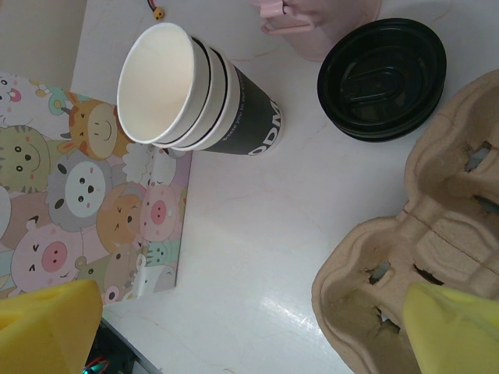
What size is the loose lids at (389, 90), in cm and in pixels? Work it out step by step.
Actual span ≈ 9.2 cm
Endpoints: (358, 28), (410, 131)
Span in pixels = sqrt((410 - 358)^2 + (131 - 28)^2) = 115 px
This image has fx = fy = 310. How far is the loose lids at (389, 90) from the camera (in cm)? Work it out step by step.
Depth = focal length * actual span / span in pixels = 310 * 9.2 / 115 = 24.8 cm
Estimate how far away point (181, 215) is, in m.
0.391
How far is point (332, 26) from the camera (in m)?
0.244
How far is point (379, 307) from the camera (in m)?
0.235
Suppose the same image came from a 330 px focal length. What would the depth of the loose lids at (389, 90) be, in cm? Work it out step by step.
Depth = focal length * actual span / span in pixels = 330 * 9.2 / 115 = 26.4 cm
